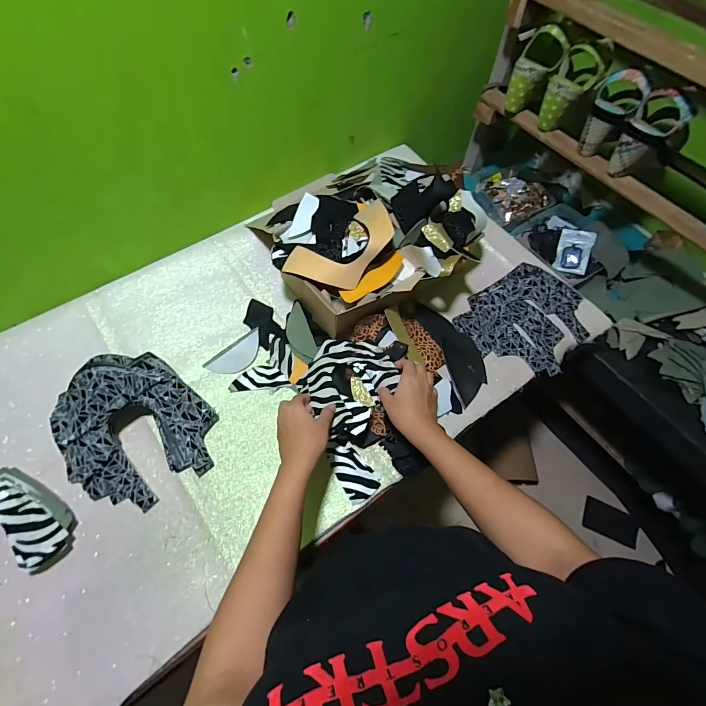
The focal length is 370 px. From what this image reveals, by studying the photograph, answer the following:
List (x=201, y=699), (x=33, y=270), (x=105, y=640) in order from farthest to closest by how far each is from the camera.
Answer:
(x=33, y=270) > (x=105, y=640) > (x=201, y=699)

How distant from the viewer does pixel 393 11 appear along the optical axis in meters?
0.643

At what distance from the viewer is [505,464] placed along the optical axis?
1.308 meters

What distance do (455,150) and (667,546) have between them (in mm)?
1351

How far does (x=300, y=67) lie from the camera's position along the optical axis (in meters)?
0.627

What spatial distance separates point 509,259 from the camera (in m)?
0.752

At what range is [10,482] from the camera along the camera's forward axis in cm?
50.1

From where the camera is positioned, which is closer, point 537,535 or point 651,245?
point 537,535

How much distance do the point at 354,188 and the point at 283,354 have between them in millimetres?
327

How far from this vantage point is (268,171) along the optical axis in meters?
0.752

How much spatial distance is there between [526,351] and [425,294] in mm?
211

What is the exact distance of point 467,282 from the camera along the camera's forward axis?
0.741 metres

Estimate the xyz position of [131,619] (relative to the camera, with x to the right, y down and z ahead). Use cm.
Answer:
(-28.3, 34.0, 47.9)

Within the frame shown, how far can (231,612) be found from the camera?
333 millimetres

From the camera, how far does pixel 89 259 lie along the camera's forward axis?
26.54 inches

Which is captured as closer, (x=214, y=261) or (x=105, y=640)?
(x=105, y=640)

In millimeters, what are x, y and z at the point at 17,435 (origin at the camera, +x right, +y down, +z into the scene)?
(-519, 127, 578)

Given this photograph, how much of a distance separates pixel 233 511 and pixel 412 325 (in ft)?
1.369

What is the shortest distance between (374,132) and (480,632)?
0.907m

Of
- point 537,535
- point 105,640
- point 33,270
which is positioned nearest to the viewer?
point 537,535

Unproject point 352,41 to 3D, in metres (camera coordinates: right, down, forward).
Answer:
(-0.001, -0.530, 0.636)

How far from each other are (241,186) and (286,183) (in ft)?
0.342

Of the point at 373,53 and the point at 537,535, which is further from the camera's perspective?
the point at 373,53
